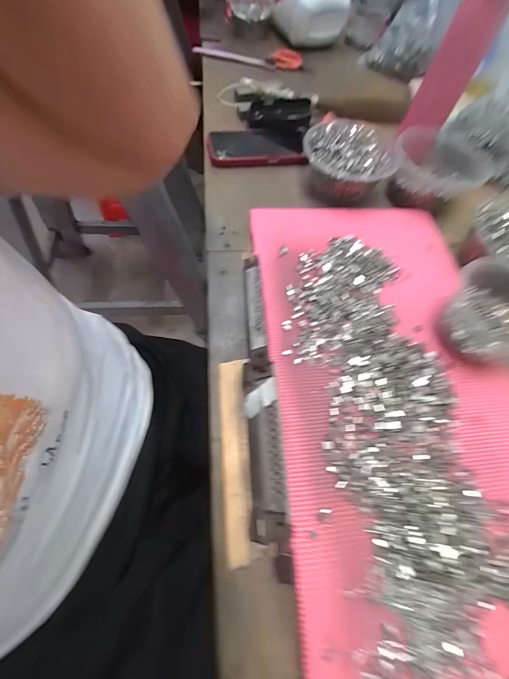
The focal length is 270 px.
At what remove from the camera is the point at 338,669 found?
0.191 metres

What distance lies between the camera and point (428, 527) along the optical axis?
225 mm

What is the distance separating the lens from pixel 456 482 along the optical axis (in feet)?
0.814

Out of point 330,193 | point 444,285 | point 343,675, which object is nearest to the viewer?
point 343,675

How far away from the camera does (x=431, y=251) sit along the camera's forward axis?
1.232 ft

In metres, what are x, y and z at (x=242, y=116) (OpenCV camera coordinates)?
(-0.022, -0.411, 0.501)

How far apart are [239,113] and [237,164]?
0.141 m

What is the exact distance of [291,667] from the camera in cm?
19.3

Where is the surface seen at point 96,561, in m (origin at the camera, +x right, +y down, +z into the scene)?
(-0.165, 0.231, 0.284)

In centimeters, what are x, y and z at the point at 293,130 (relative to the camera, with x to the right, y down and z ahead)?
(6.7, -36.3, 47.3)

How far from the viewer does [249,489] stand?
0.245 metres

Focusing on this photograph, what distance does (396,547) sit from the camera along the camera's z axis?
0.725 feet

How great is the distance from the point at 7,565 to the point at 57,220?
1094mm

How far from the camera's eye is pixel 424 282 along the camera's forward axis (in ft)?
1.158

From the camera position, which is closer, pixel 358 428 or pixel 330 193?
pixel 358 428

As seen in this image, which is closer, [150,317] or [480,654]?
[480,654]

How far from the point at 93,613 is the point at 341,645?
0.785ft

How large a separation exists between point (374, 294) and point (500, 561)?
0.267 meters

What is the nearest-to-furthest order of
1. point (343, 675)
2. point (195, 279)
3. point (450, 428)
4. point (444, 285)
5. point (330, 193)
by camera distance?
point (343, 675) < point (450, 428) < point (444, 285) < point (330, 193) < point (195, 279)

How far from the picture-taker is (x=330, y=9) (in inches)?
25.77

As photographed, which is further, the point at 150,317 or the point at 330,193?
the point at 150,317

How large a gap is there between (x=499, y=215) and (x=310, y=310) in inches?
10.86

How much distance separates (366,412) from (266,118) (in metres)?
0.517
